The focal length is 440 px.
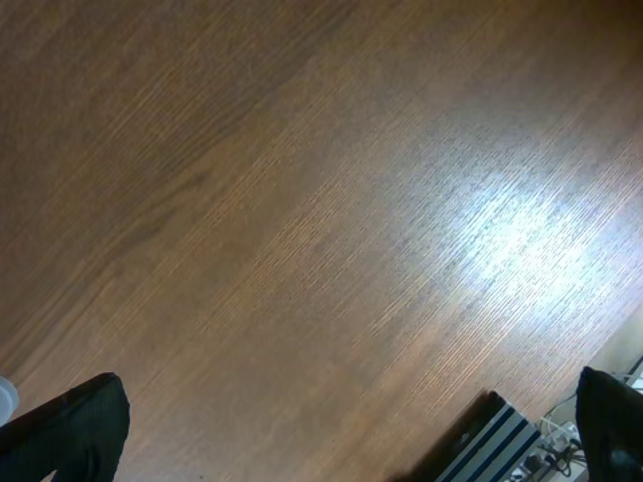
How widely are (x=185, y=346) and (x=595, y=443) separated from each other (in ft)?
1.051

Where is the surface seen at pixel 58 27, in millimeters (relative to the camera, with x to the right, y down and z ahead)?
(-178, -145, 297)

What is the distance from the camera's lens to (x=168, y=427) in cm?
36.3

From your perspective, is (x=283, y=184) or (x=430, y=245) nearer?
(x=283, y=184)

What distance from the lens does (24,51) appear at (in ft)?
0.974

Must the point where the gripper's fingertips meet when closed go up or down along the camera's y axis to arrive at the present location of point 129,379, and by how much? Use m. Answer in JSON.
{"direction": "down", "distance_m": 0.076}

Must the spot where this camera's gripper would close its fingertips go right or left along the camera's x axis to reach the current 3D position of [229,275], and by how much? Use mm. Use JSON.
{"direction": "left", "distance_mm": 75}

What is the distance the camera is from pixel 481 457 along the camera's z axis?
0.396m

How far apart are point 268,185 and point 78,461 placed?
27.2 centimetres

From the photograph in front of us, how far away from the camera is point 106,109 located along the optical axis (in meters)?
0.311

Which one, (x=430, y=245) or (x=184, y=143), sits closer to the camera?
(x=184, y=143)

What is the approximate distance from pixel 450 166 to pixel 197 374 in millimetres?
270

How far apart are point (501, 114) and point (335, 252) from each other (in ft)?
0.590

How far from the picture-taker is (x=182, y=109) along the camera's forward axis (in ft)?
1.044

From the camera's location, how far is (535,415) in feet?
1.369

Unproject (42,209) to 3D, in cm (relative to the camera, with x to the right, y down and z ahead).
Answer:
(-20.1, -2.3, 31.7)

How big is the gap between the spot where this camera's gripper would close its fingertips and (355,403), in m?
0.312

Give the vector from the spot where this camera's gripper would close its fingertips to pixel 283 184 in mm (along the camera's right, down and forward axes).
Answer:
(-32, -79, 244)

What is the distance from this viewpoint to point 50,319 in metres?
0.332

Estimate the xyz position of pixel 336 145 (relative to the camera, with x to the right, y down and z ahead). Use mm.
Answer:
(12, -75, 340)

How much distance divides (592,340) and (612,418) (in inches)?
15.92

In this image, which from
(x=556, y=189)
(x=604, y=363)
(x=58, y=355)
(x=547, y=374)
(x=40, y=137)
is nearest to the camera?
(x=40, y=137)

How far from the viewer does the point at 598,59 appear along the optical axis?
360mm

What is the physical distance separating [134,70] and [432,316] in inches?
12.00

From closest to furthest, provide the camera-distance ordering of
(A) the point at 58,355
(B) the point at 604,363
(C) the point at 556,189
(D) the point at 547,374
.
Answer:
(A) the point at 58,355, (C) the point at 556,189, (D) the point at 547,374, (B) the point at 604,363

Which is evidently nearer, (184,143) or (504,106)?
(184,143)

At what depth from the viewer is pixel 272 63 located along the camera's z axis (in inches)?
12.66
